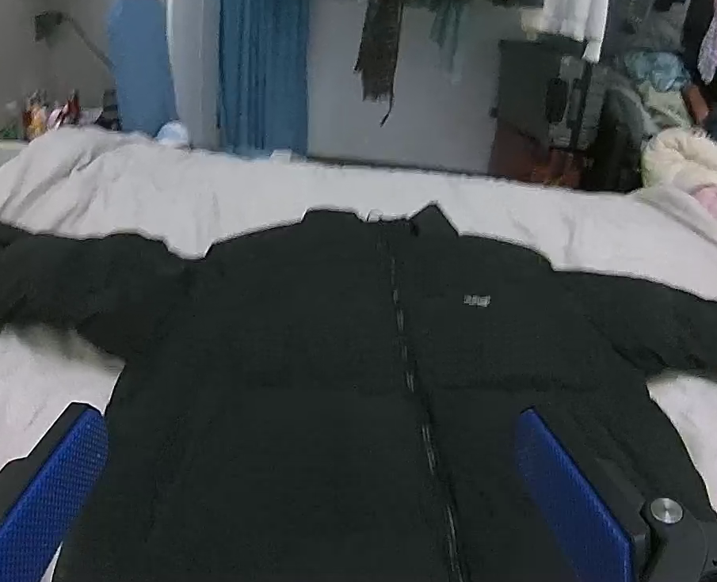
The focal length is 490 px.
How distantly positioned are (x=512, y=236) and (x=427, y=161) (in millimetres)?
1849

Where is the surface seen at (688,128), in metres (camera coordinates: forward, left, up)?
(1.668, -1.440, 0.660)

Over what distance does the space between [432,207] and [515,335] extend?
293 mm

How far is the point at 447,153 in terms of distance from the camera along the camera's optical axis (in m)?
2.562

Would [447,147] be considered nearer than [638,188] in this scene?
No

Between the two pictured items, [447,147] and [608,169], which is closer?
[608,169]

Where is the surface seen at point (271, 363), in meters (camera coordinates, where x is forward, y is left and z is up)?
(0.475, 0.085, -0.072)

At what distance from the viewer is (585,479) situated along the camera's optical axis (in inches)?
3.22

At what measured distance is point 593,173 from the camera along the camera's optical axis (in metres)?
1.970

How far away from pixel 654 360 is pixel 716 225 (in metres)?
0.739

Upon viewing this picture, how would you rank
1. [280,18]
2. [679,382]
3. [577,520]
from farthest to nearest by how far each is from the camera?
1. [280,18]
2. [679,382]
3. [577,520]

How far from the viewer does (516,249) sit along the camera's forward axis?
2.281 feet

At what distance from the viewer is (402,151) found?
2.541 m

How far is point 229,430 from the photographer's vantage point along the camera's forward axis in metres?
0.397

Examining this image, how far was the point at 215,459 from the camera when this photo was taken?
1.204 feet

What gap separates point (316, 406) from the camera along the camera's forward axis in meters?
0.434

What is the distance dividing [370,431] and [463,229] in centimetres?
51.8

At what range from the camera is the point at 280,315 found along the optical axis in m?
0.542

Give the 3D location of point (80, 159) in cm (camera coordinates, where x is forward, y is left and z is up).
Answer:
(82.6, 54.3, 25.6)

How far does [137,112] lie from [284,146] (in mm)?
1243

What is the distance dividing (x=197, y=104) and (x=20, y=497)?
1.943 meters

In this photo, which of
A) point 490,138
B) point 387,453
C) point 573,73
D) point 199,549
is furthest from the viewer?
point 490,138

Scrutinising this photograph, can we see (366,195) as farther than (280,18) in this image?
No
